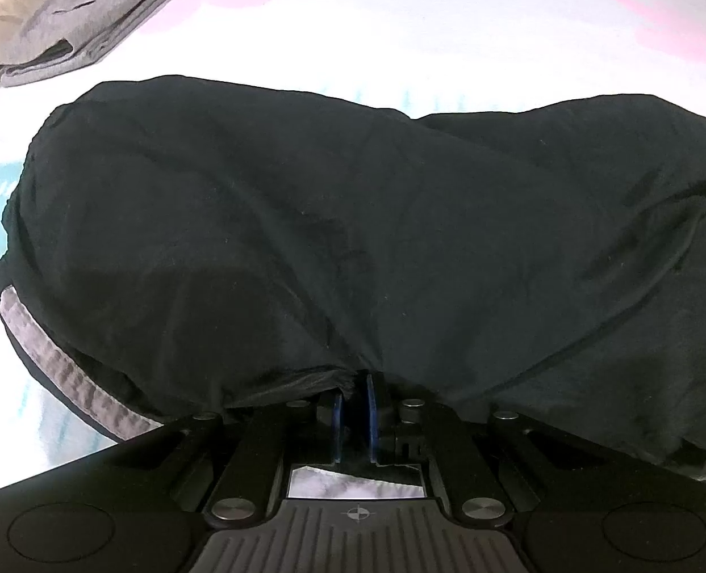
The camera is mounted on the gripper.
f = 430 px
**Find a bed and give the pixel. It may not be in the frame, in which case answer "None".**
(476,39)

**Depth estimate for the black pants near (363,227), please. Measure in meters. It may not be in the frame, in which case answer "None".**
0.148 meters

**the depth at the folded grey garment? Measure in meters. It may not be in the frame, in which case answer "None".**
0.300 meters

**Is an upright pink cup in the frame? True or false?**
false

